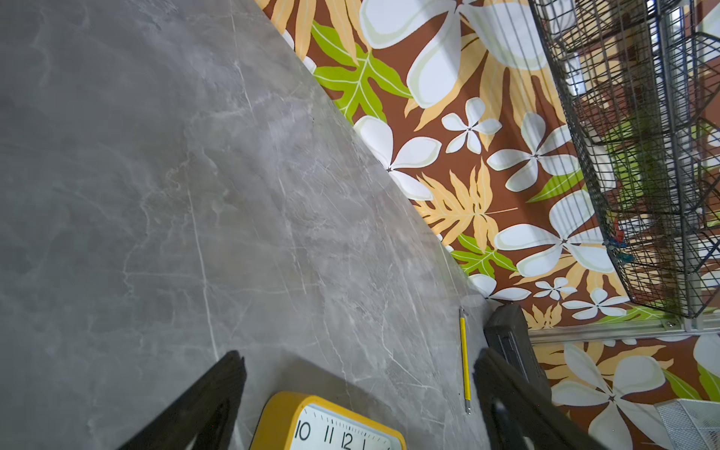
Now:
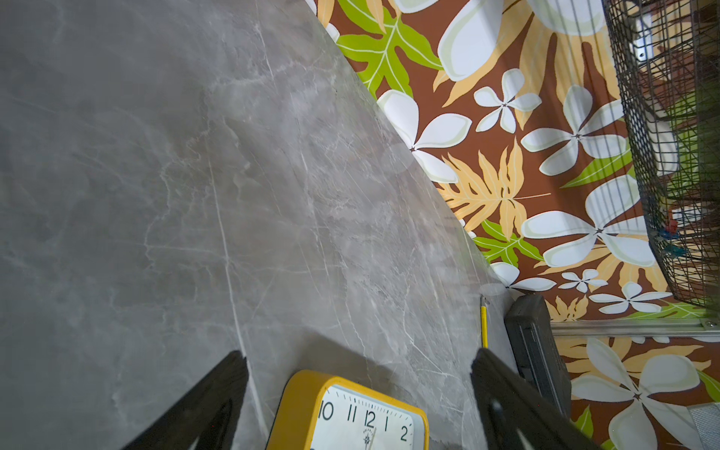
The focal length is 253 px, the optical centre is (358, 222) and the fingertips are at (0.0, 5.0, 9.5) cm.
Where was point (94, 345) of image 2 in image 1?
[70, 372]
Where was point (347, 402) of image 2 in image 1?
[324, 423]
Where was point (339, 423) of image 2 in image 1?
[316, 444]
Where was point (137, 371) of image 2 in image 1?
[113, 396]
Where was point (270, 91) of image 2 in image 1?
[249, 122]
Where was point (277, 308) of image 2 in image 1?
[255, 329]
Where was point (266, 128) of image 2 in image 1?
[244, 156]
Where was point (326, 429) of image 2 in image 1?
[302, 446]
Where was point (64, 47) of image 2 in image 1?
[51, 90]
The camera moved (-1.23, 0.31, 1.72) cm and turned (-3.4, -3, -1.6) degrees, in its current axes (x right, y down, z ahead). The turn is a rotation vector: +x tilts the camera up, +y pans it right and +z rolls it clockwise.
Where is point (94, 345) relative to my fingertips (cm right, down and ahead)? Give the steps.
In image 1: (70, 372)
Lens distortion: small
With the camera's turn undone = (70, 372) rotated by (3.4, 3, 1.6) degrees = (103, 338)
Parallax in x = 103 - 94 = 9 px, too small to triangulate
Depth by eye ≈ 13.3 cm
Right of the camera ≈ -14.0 cm
Down from the camera ≈ 6.1 cm
Offset = (right, down, depth) - fingertips = (-14.0, 6.1, 13.3) - (0.0, 5.0, 9.5) = (-14.0, 1.1, 3.8) cm
Would closing now pinch that exact spot? no
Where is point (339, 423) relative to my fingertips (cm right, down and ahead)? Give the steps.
In image 1: (316, 444)
Lens distortion: small
With the camera's turn undone = (316, 444) rotated by (3.4, 3, 1.6) degrees = (326, 416)
Parallax in x = 326 - 339 = -13 px
Pixels from centre = 326 - 358 = -32 px
Depth = (focal length * move right - pixels from centre * move ahead) / parallax = (253 * (-1.23) - (-32) * 1.72) / (-13) = (-311.19 - (-55.04)) / (-13) = -256.15 / (-13) = 19.7 cm
Right of the camera ≈ -1.4 cm
Down from the camera ≈ 14.7 cm
Offset = (right, down, depth) - fingertips = (-1.4, 14.7, 19.7) - (0.0, 5.0, 9.5) = (-1.4, 9.7, 10.2) cm
Would closing now pinch that exact spot? no
